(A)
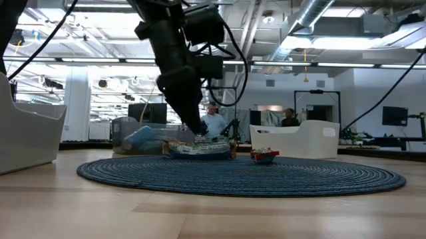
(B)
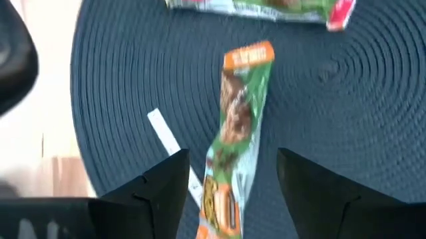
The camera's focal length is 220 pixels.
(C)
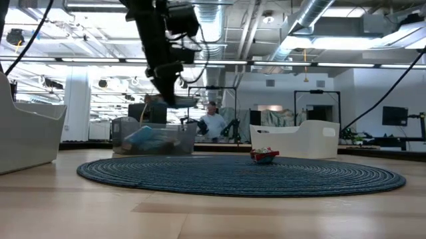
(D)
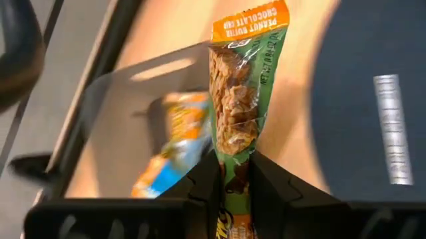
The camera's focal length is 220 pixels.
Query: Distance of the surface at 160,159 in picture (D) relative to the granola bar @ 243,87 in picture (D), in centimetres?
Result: 13.8
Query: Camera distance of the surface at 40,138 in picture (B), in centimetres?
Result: 16.6
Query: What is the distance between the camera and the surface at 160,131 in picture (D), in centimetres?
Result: 24.8
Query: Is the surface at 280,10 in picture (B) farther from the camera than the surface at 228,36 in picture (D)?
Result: yep
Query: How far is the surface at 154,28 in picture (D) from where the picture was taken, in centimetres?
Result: 26.1
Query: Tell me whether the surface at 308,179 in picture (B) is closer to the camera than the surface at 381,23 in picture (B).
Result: yep
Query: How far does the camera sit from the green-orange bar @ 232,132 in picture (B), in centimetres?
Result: 13.0
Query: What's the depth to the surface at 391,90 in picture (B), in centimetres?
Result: 14.6
